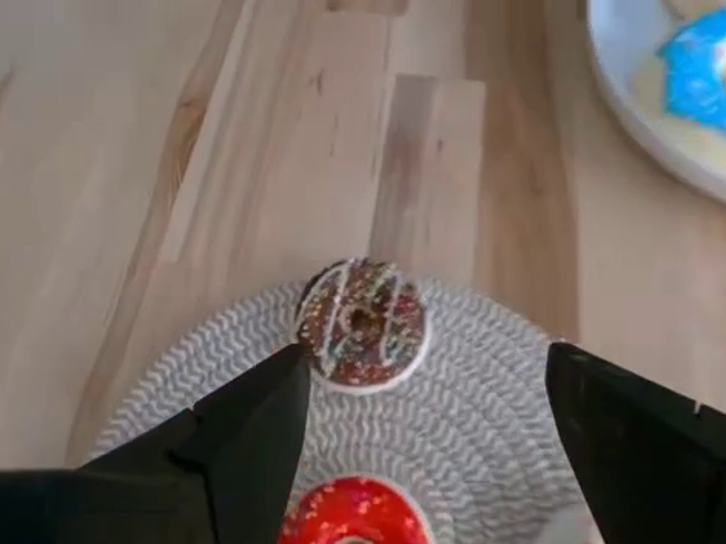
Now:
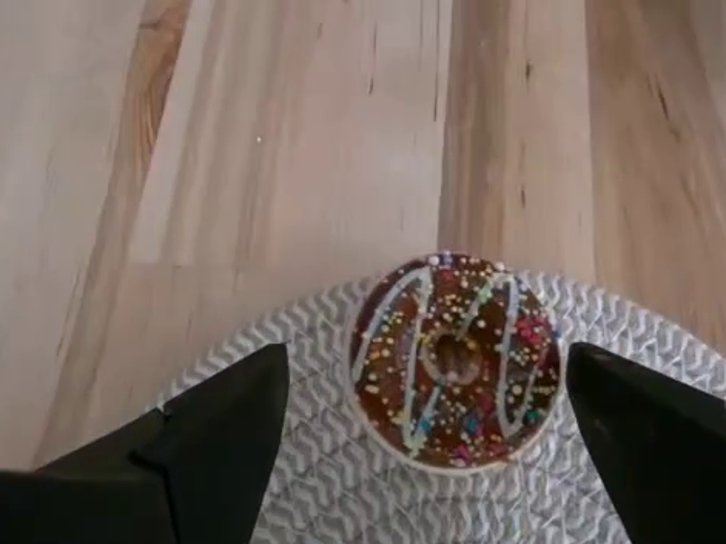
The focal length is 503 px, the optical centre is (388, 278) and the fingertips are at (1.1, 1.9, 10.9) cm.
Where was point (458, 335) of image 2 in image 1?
[365, 309]
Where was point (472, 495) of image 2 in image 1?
[372, 415]
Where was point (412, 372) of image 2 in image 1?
[331, 326]
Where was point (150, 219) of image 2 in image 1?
[174, 233]
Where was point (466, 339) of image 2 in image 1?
[370, 312]
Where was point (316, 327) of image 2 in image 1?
[279, 305]
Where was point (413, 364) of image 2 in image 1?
[333, 322]
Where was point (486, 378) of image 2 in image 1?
[377, 332]
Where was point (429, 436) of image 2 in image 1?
[336, 363]
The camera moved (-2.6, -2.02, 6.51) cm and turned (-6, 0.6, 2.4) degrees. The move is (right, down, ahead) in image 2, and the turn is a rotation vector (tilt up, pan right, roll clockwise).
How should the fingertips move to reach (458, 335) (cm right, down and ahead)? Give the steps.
Match in image 1: (365, 309)
Lens distortion: small
Corrected for the turn = (365, 309) rotated by (6, -0.6, -2.4) degrees = (360, 257)
Disparity in x = 360 - 458 = -98 px
Pixels from centre = 360 - 388 = -28 px
Depth = (focal length * move right - pixels from centre * move ahead) / disparity = (503 * (-2.6) - (-28) * 6.51) / (-98) = (-1307.8 - (-182.28)) / (-98) = -1125.52 / (-98) = 11.5 cm
Right of the camera = (x - centre x) * depth / focal length = (458 - 388) * 11.5 / 503 = 1.6 cm
Down from the camera = (y - centre y) * depth / focal length = (335 - 278) * 11.5 / 503 = 1.3 cm
Offset = (right, down, depth) - fingertips = (1.6, 1.3, 11.5) - (1.1, 1.9, 10.9) = (0.5, -0.6, 0.6) cm
Between the fingers? maybe
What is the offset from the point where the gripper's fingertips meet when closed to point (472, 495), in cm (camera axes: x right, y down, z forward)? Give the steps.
Match in image 1: (372, 415)
Lens distortion: small
Corrected for the turn = (372, 415) rotated by (6, -0.6, -2.4) degrees = (372, 360)
Disparity in y = 360 - 495 = -135 px
Pixels from centre = 360 - 278 = 82 px
Depth = (focal length * move down - pixels from centre * move ahead) / disparity = (503 * (-2.02) - 82 * 6.51) / (-135) = (-1016.06 - 533.82) / (-135) = -1549.88 / (-135) = 11.5 cm
Right of the camera = (x - centre x) * depth / focal length = (472 - 388) * 11.5 / 503 = 1.9 cm
Down from the camera = (y - centre y) * depth / focal length = (495 - 278) * 11.5 / 503 = 5.0 cm
Offset = (right, down, depth) - fingertips = (1.9, 5.0, 11.5) - (1.1, 1.9, 10.9) = (0.8, 3.1, 0.6) cm
Between the fingers? no
